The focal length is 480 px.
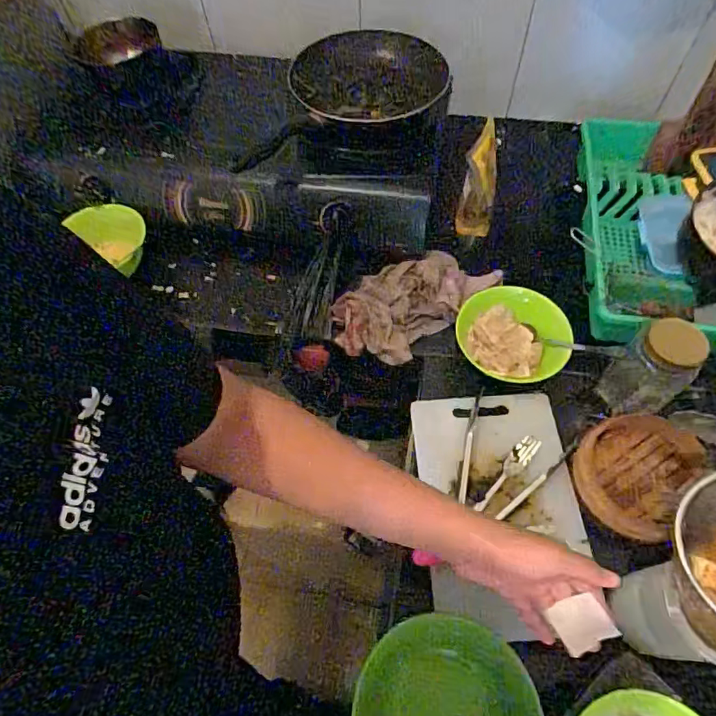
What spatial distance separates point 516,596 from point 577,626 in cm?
5.8

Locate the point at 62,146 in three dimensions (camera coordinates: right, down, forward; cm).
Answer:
(-46.3, -33.2, 76.1)

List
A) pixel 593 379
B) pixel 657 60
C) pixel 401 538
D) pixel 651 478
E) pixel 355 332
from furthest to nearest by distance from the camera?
pixel 657 60 > pixel 355 332 > pixel 593 379 > pixel 651 478 > pixel 401 538

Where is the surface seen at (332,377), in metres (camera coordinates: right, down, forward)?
(-0.040, 0.030, 0.761)

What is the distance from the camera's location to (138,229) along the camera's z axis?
2.640ft

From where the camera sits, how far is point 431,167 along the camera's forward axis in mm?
728

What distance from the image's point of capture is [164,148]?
0.75 meters

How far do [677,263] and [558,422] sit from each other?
296mm

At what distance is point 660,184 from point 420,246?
0.41 meters

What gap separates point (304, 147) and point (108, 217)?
1.127ft

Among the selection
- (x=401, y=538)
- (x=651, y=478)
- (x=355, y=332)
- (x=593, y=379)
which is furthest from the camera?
(x=355, y=332)

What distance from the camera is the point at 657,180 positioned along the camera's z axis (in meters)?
0.80

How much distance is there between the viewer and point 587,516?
23.33 inches

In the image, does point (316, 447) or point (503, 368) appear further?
point (503, 368)

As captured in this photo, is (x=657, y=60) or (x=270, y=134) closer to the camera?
(x=270, y=134)

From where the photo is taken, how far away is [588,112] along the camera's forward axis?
984 mm

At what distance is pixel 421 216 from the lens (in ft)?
2.52

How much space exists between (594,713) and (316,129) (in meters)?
0.77

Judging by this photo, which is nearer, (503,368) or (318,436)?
(318,436)

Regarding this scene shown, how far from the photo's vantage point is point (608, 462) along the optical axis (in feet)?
2.01

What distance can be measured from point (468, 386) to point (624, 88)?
2.241 feet

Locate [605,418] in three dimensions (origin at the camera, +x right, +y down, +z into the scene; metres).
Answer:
(0.325, 0.080, 0.637)

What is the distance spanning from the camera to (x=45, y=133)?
0.74 metres
